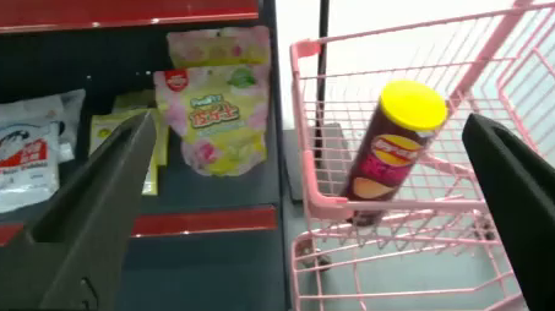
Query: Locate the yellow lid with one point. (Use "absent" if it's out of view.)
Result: (x=414, y=105)
